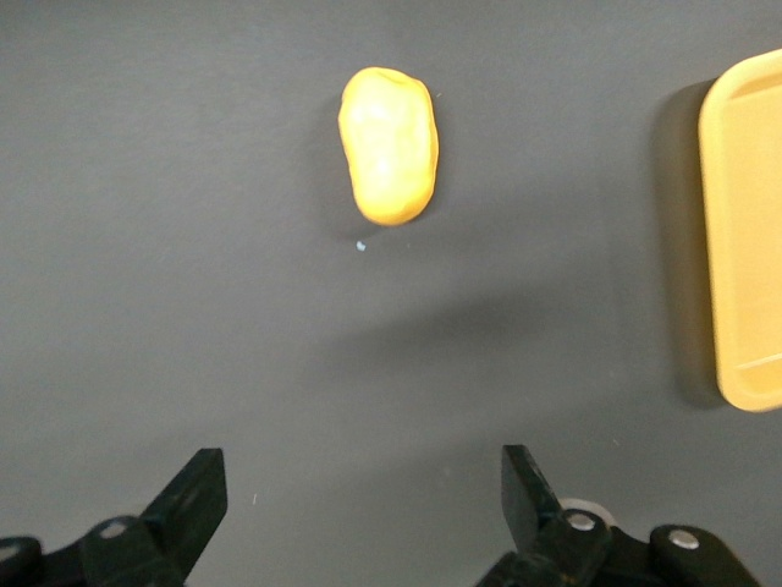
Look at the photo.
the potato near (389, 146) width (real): 5.7 cm
